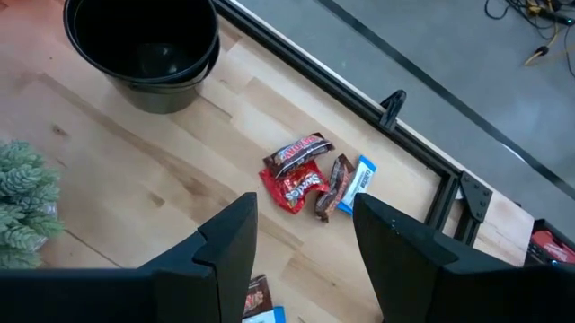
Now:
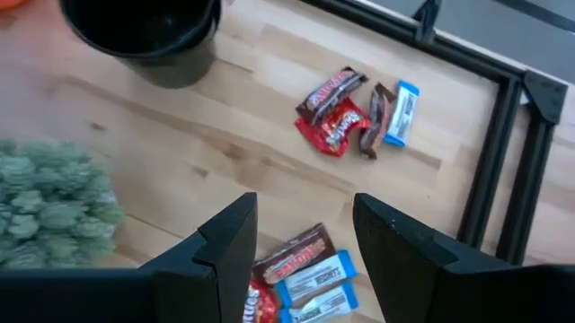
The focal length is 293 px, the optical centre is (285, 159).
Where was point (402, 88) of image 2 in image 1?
[361, 162]
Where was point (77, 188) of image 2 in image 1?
[20, 193]
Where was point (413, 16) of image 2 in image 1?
[381, 103]
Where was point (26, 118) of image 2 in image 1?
out of view
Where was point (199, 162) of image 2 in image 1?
[158, 190]
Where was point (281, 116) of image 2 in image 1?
[248, 163]
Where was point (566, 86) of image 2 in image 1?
[492, 192]
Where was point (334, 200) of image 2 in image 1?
[281, 254]
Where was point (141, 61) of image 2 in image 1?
[129, 84]
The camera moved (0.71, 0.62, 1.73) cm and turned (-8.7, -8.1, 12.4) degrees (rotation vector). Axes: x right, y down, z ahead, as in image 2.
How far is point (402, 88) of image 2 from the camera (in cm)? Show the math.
Match in image 1: (361, 162)
Lens distortion: small
Corrected for the turn = (361, 162) rotated by (8.7, 8.1, -12.4) degrees = (402, 94)
Shift in y = 94 − 88 = 6 px, too small to triangulate
Depth by eye ≈ 38.9 cm
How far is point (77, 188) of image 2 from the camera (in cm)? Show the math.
Match in image 1: (20, 193)
Lens distortion: small
Corrected for the turn = (20, 193) rotated by (8.7, 8.1, -12.4) degrees = (98, 193)
Shift in x = 98 − 77 = 21 px
Pixels from centre = 98 − 285 = -187 px
Depth = (focal length × move right − pixels from centre × move ahead) / shift = (293 × 0.71 − (-187) × 1.73) / 21 = (208.03 − (-323.51)) / 21 = 531.54 / 21 = 25.3 cm
